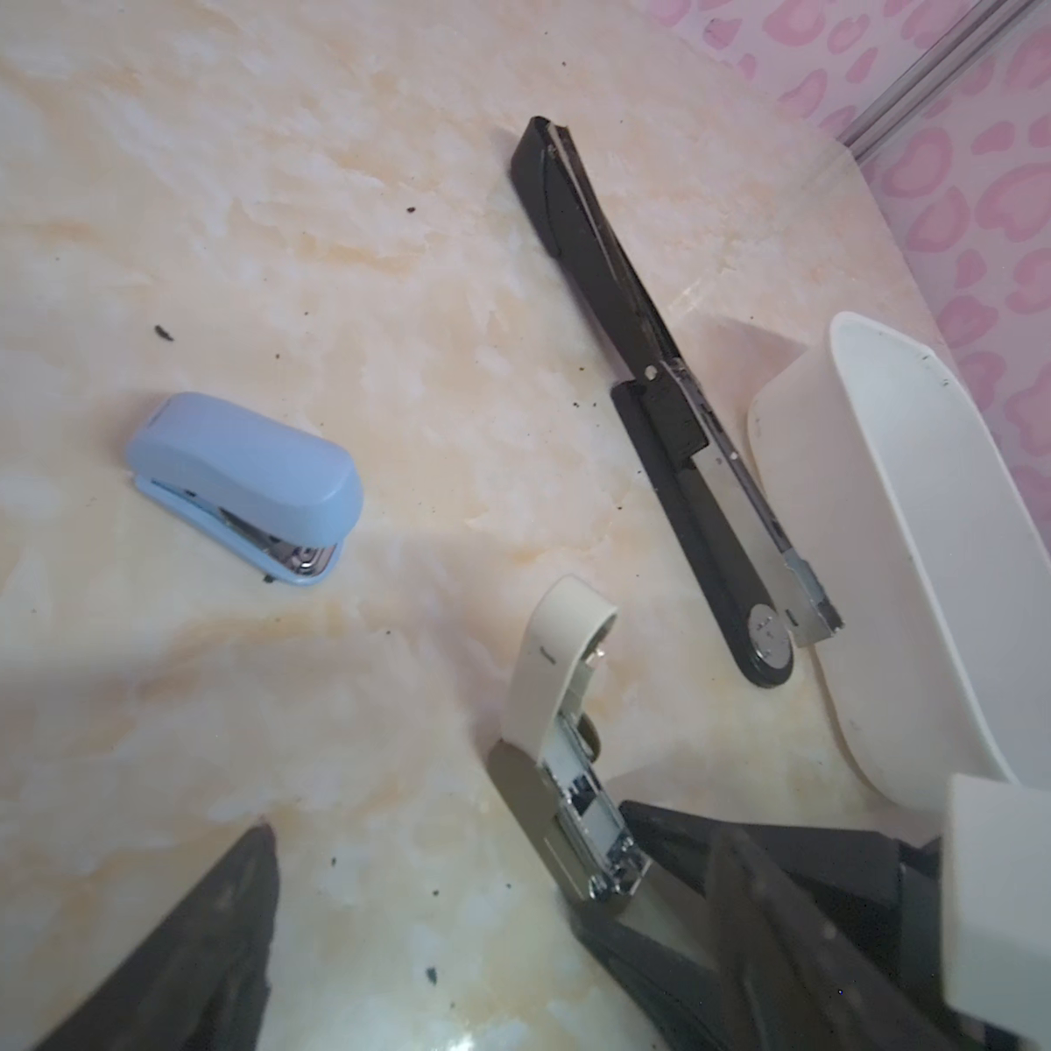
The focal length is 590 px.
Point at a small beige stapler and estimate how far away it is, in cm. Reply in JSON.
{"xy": [547, 782], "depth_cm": 18.1}
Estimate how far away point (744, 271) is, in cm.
42.9
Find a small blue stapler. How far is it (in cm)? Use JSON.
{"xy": [267, 487], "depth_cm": 15.0}
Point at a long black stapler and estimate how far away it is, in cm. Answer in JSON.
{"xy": [694, 465], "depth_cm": 27.6}
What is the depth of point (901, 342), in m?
0.348
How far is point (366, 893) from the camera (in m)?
0.161
